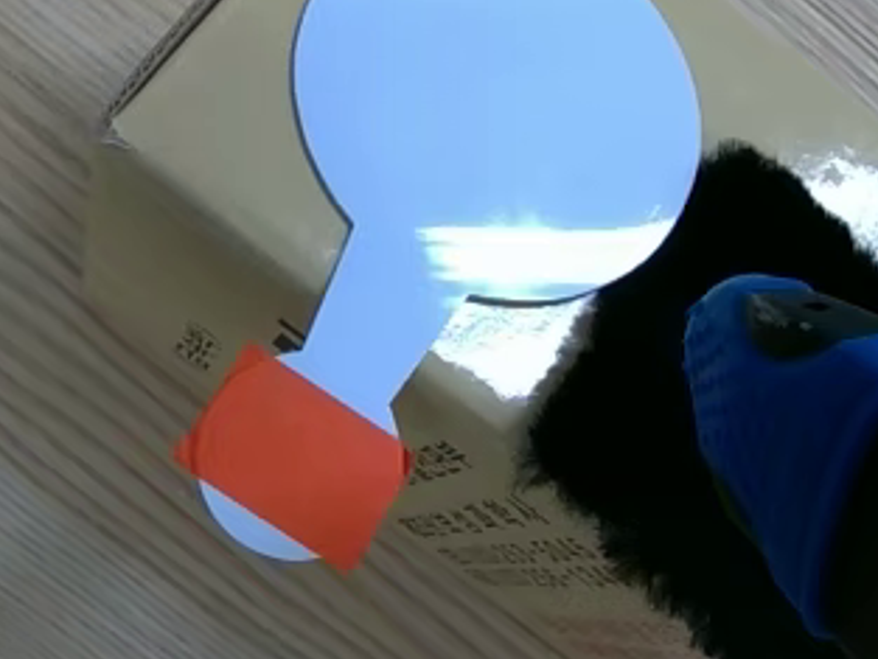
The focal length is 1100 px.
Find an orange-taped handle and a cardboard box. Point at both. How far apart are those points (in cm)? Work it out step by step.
Orange-taped handle: at (279, 447), depth ~ 15.8 cm
Cardboard box: at (217, 231), depth ~ 16.6 cm
Difference across the image ~ 3.3 cm
Depth difference = 16.6 - 15.8 = 0.8 cm
Distance = sqrt(difference across the image**2 + depth difference**2) = sqrt(3.3**2 + 0.8**2) = 3.4 cm
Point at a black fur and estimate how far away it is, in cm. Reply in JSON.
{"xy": [615, 447], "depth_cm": 16.9}
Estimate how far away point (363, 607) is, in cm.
25.7
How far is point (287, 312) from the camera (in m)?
0.177
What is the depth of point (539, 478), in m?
0.168
